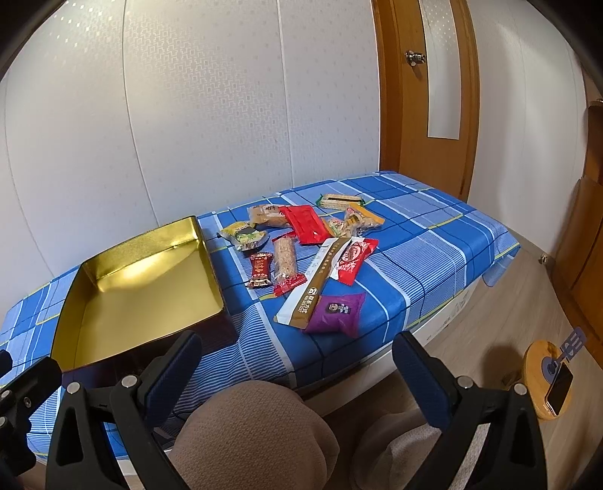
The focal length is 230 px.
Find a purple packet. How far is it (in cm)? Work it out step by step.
Position in the image: (337, 313)
Edges: (332, 332), (336, 295)
Size in the image = sqrt((336 - 332)^2 + (332 - 295)^2) = 37 px
Physical size ≈ 4.1 cm
Depth = focal length * physical size / size in the image = 230 * 4.1 / 37 = 25.5 cm
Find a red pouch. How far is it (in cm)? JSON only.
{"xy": [306, 224], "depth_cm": 40.1}
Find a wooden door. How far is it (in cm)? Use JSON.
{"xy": [426, 94], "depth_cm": 69.9}
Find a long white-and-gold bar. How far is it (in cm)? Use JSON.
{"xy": [315, 281], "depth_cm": 29.6}
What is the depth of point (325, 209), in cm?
49.3
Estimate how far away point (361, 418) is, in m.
0.51
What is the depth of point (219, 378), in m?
0.21
